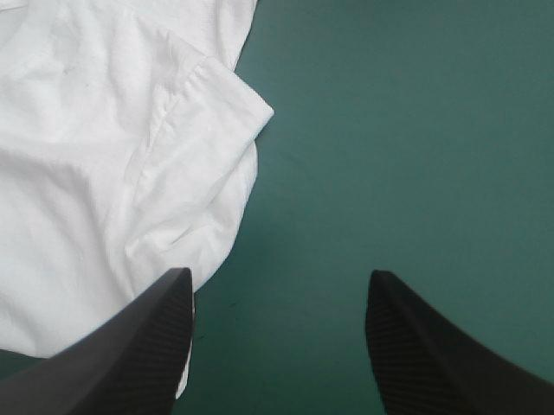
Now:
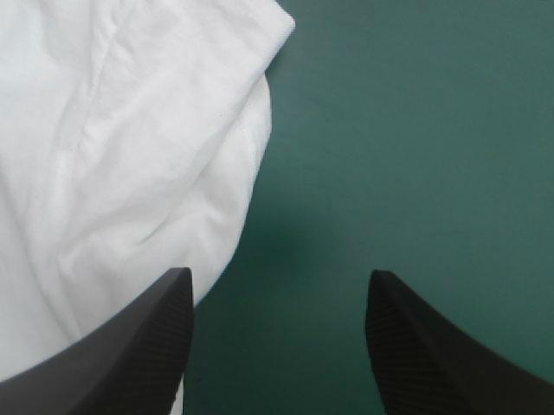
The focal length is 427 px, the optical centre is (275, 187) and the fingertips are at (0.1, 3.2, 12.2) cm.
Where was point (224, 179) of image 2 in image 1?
[226, 205]
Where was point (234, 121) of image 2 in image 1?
[233, 169]
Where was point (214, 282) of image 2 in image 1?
[216, 269]
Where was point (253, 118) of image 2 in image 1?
[245, 168]
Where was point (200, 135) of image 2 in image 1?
[212, 177]
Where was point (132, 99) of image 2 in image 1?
[173, 155]
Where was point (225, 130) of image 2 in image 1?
[228, 174]
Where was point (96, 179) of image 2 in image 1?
[149, 201]
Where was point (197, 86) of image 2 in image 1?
[212, 147]
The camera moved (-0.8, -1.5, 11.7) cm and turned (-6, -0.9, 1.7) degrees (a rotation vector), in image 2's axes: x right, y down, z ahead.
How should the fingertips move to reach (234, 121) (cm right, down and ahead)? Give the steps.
Same point in image 1: (233, 169)
Lens distortion: small
Corrected for the turn = (233, 169) rotated by (6, 0.9, -1.7) degrees = (238, 125)
Parallax in x = 238 − 234 = 4 px, too small to triangulate
Depth by eye ≈ 19.2 cm
Right of the camera = (x − centre x) × depth / focal length = (234 − 275) × 19.2 / 427 = -1.8 cm
Down from the camera = (y − centre y) × depth / focal length = (121 − 187) × 19.2 / 427 = -3.0 cm
Offset = (right, down, depth) − fingertips = (-1.8, -3.0, 19.2) − (0.1, 3.2, 12.2) = (-1.9, -6.2, 7.0) cm
Would the fingertips close on that exact spot? no
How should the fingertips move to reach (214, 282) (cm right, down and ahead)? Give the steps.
Same point in image 1: (216, 269)
Lens distortion: small
Corrected for the turn = (216, 269) rotated by (6, 0.9, -1.7) degrees = (225, 225)
Parallax in y = 225 − 282 = -57 px
Pixels from centre = 225 − 187 = 38 px
Depth = (focal length × move down − pixels from centre × move ahead) / parallax = (427 × (-1.5) − 38 × 11.7) / (-57) = (-640.5 − 444.6) / (-57) = -1085.1 / (-57) = 19.0 cm
Right of the camera = (x − centre x) × depth / focal length = (214 − 275) × 19.0 / 427 = -2.7 cm
Down from the camera = (y − centre y) × depth / focal length = (282 − 187) × 19.0 / 427 = 4.2 cm
Offset = (right, down, depth) − fingertips = (-2.7, 4.2, 19.0) − (0.1, 3.2, 12.2) = (-2.8, 1.0, 6.8) cm
Would the fingertips close on that exact spot? no
